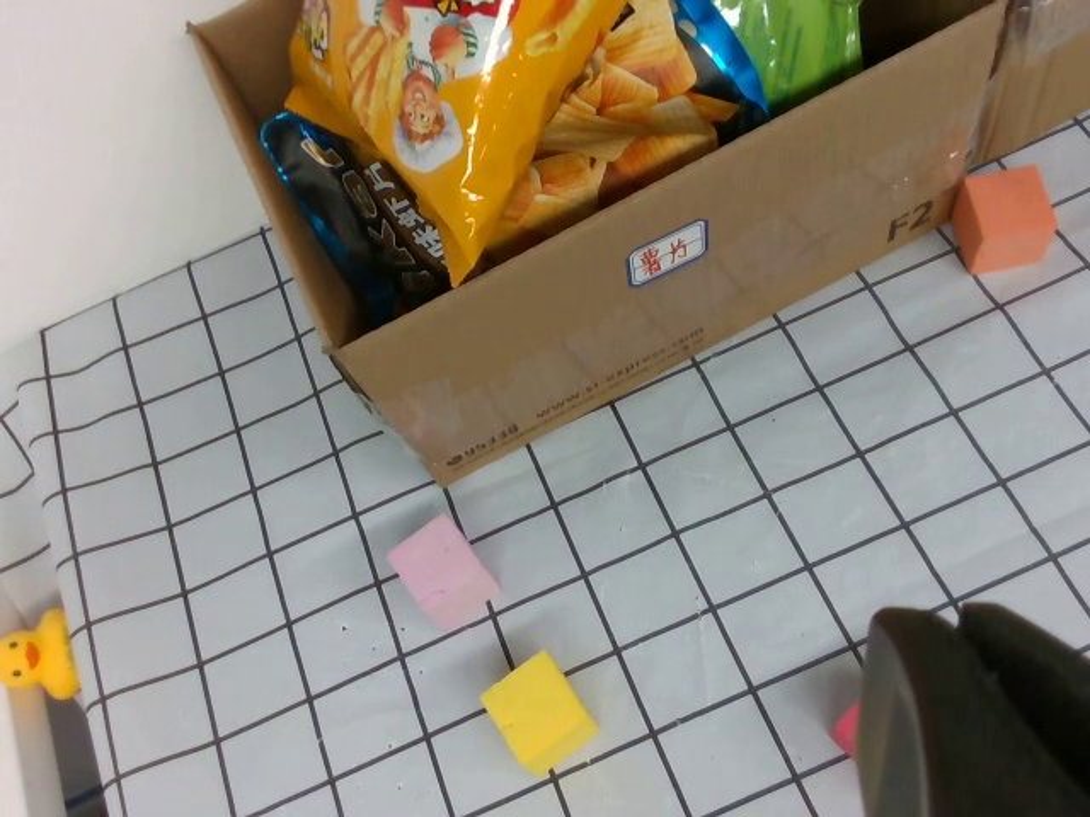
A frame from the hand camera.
Question: Width across the yellow cube at pixel 542,722, please. Report lengths in metres. Format: JSON
Answer: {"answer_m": 0.034}

Question: Width across the pink cube at pixel 440,571, please. Report lengths in metres. Format: JSON
Answer: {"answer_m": 0.033}

Question: What's the depth of the small yellow duck at pixel 36,656 in this frame (metres)? Format: JSON
Answer: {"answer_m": 0.551}

Question: How long would the pink cube at pixel 440,571 be if I held it up to a ruler (metres)? Format: JSON
Answer: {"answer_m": 0.050}

